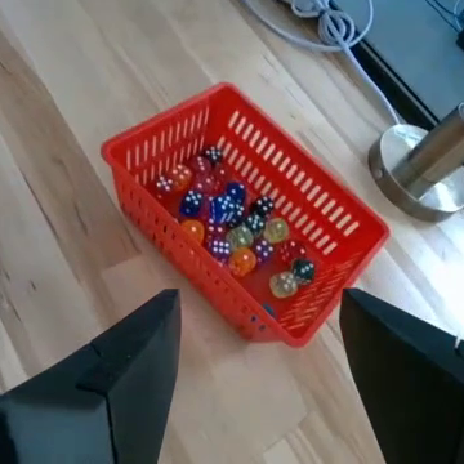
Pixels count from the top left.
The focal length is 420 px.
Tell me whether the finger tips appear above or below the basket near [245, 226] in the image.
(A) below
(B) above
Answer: (A) below
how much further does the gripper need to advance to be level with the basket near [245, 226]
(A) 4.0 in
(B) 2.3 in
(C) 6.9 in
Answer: (C) 6.9 in
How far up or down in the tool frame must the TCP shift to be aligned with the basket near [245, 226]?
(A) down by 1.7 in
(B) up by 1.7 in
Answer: (A) down by 1.7 in
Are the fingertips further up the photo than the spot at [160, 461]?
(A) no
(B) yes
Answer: (B) yes
